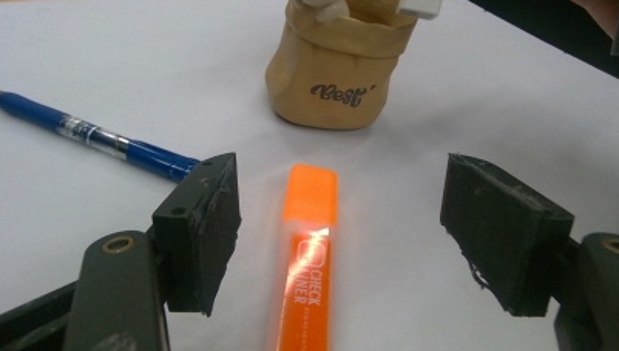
By my estimate, the tan paper pouch located at (331, 62) is 19.0 cm from the camera.
The spot at (453, 82) appears at a camera distance of 31.6 cm.
The estimated distance from the blue pen located at (96, 138) to the tan paper pouch located at (331, 62) is 13.5 cm.
From the lens, the blue pen located at (96, 138) is about 17.8 cm away.
Measured from the camera, the farther of the orange highlighter located at (311, 248) and the spot at (550, 268) is the orange highlighter located at (311, 248).
The nearer to the camera, of the spot at (71, 23) and the spot at (352, 328), is the spot at (352, 328).
In camera coordinates, the spot at (451, 47) has a depth of 37.1 cm.
The depth of the spot at (238, 96) exceeds that of the spot at (451, 303) by 7.6 cm.
